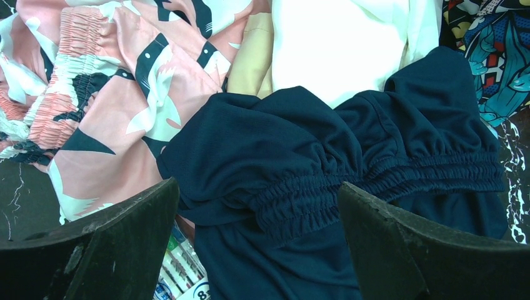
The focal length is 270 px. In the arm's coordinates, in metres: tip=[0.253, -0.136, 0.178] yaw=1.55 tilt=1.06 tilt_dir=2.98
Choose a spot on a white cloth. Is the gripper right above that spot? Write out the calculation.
White cloth: pixel (345, 40)
Going straight down, the gripper lands at: (236, 188)
Gap right in the image ~ 0.123 m
Gap up in the image ~ 0.163 m
Image right, in the arm's axes = (cos(yaw), sin(yaw)) = (cos(1.55), sin(1.55)) = (0.021, 1.000)
Image up, in the arm's axes = (-sin(yaw), cos(yaw)) = (-1.000, 0.021)
Move = gap right * image right + gap up * image up = 0.123 * (0.021, 1.000) + 0.163 * (-1.000, 0.021) = (-0.160, 0.126) m
Target = tip + move = (0.253, -0.136) + (-0.160, 0.126) = (0.093, -0.010) m
Length of the move = sqrt((-0.160)**2 + 0.126**2) = 0.204 m
Lined up (within 0.02 m)? 0.204 >= 0.02, so no
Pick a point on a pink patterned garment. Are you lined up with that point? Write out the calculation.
Pink patterned garment: pixel (115, 65)
Going straight down, the gripper lands at: (236, 188)
Gap right in the image ~ -0.105 m
Gap up in the image ~ 0.110 m
Image right, in the arm's axes = (cos(yaw), sin(yaw)) = (cos(1.55), sin(1.55)) = (0.021, 1.000)
Image up, in the arm's axes = (-sin(yaw), cos(yaw)) = (-1.000, 0.021)
Move = gap right * image right + gap up * image up = -0.105 * (0.021, 1.000) + 0.110 * (-1.000, 0.021) = (-0.112, -0.103) m
Target = tip + move = (0.253, -0.136) + (-0.112, -0.103) = (0.141, -0.239) m
Length of the move = sqrt((-0.112)**2 + (-0.103)**2) = 0.152 m
Lined up (within 0.02 m)? 0.152 >= 0.02, so no
